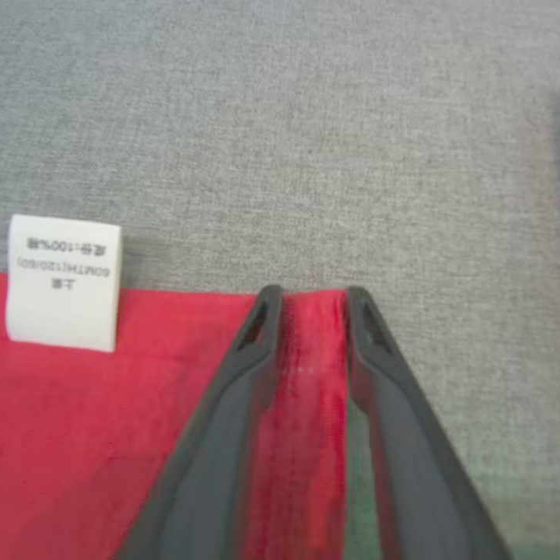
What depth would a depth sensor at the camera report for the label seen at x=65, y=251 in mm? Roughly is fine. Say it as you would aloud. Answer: eighty-eight millimetres
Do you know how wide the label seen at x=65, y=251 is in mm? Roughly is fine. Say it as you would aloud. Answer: twenty-six millimetres
